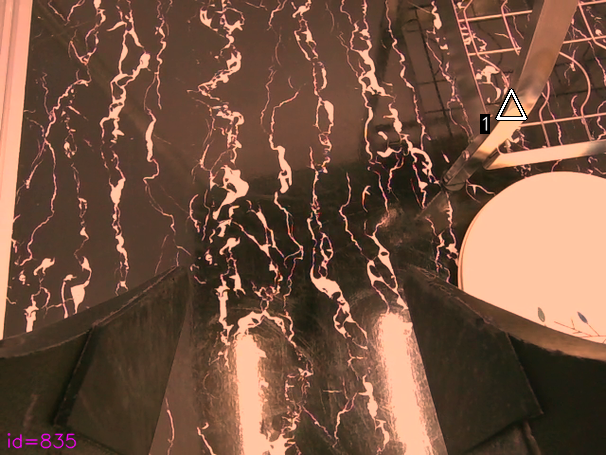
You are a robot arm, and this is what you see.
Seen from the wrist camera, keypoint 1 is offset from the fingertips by 138 millimeters to the right.
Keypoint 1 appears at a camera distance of 241 millimeters.
